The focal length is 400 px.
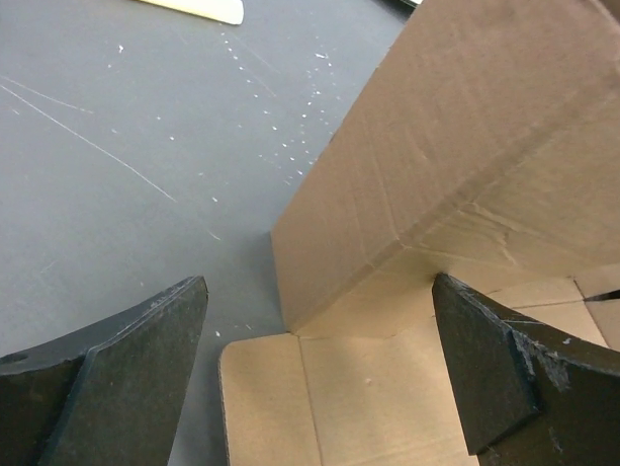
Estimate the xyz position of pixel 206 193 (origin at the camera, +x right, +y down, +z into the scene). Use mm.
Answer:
(-60, -23, 232)

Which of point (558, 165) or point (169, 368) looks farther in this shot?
point (169, 368)

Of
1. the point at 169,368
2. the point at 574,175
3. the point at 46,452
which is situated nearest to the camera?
the point at 46,452

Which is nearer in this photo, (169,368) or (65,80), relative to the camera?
(169,368)

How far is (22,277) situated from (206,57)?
192 millimetres

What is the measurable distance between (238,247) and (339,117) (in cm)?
14.9

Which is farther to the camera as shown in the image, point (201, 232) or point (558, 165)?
point (201, 232)

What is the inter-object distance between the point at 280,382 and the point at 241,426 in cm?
2.7

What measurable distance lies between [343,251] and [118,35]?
227 millimetres

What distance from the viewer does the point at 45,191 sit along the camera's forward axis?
196 millimetres

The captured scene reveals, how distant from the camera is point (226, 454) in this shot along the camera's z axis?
172 millimetres

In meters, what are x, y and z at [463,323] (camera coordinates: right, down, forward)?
(0.045, 0.027, 0.116)

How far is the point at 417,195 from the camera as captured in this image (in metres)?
0.11

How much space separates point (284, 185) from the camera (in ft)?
0.84

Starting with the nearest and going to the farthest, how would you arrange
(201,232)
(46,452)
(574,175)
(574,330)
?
1. (46,452)
2. (574,175)
3. (201,232)
4. (574,330)

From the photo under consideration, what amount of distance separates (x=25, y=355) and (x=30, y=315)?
11.1 centimetres

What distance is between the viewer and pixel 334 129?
30.3 centimetres

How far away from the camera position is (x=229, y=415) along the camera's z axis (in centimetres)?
17.8

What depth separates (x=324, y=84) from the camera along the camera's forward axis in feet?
1.07

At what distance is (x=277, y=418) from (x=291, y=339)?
38mm

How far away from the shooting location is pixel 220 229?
0.735 ft

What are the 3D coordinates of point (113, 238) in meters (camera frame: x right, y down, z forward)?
(-0.098, 0.003, 0.198)

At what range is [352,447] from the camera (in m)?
0.19
